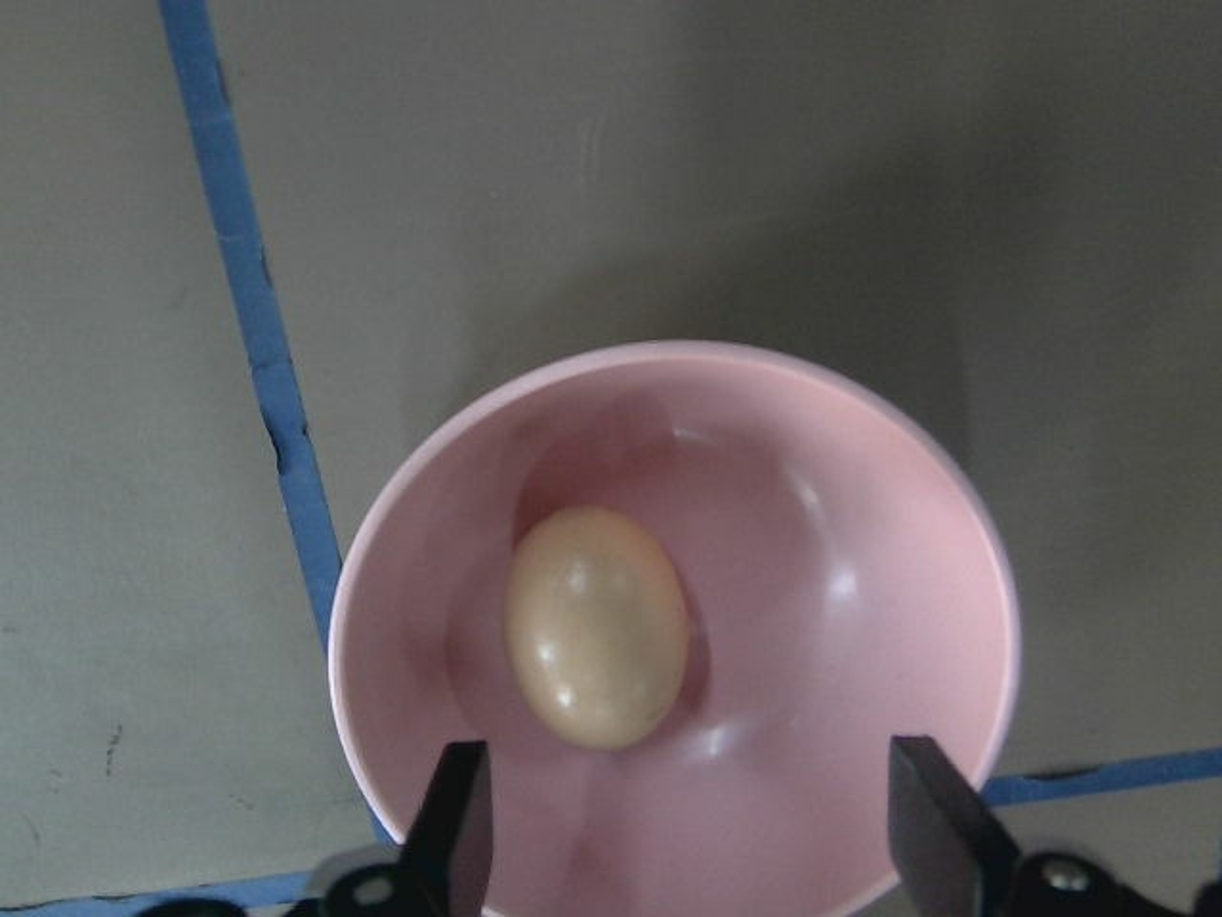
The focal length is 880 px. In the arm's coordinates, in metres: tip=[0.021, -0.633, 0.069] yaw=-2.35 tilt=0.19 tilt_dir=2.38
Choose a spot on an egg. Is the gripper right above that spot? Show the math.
Egg: at (596, 612)
Spot straight below the gripper: (669, 661)
Offset right in the picture ≈ -0.016 m
Offset up in the picture ≈ 0.014 m
Picture right, in the arm's axes = (cos(yaw), sin(yaw)) = (cos(-2.35), sin(-2.35)) = (-0.703, -0.711)
Picture up, in the arm's axes = (-sin(yaw), cos(yaw)) = (0.711, -0.703)
Move = offset right × picture right + offset up × picture up = -0.016 × (-0.703, -0.711) + 0.014 × (0.711, -0.703) = (0.021, 0.002) m
Target = tip + move = (0.021, -0.633) + (0.021, 0.002) = (0.042, -0.631) m
Length of the move = √(0.021² + 0.002²) = 0.021 m
Lined up (within 0.02 m)? 0.021 ≥ 0.02, so no
